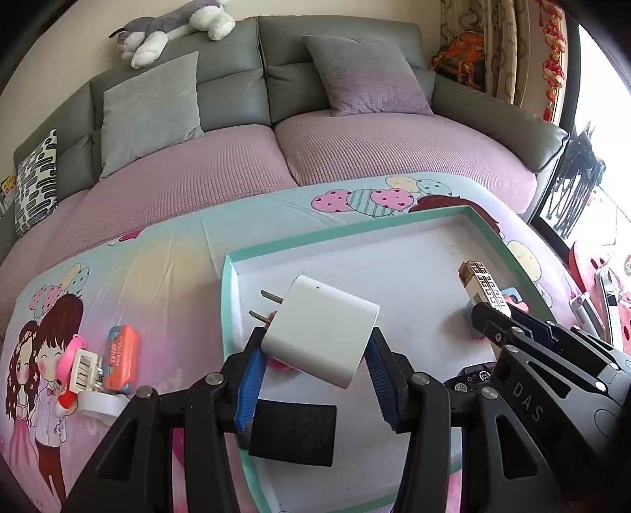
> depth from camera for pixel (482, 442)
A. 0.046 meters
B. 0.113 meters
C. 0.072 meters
A
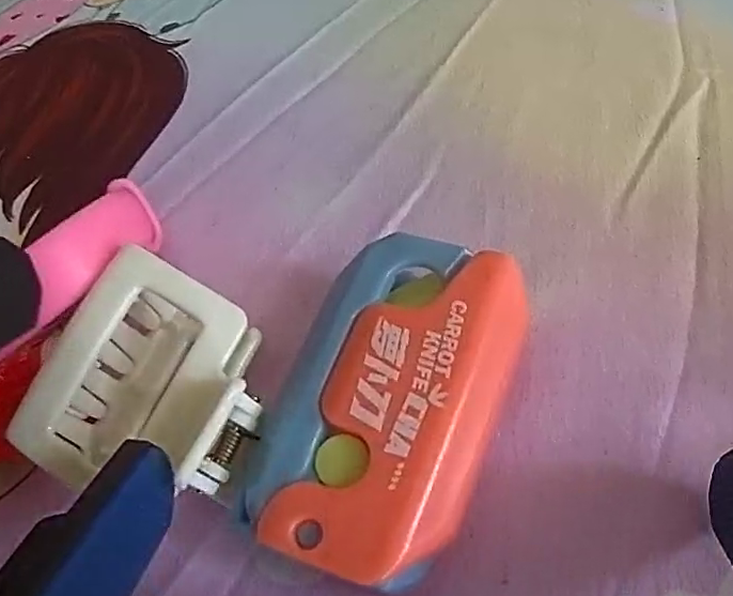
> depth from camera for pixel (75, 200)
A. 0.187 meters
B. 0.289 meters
A
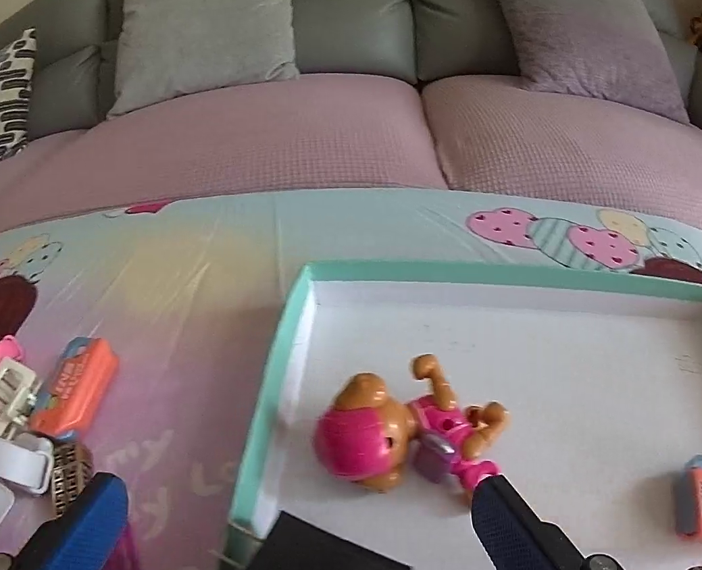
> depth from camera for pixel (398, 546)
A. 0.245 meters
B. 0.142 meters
B
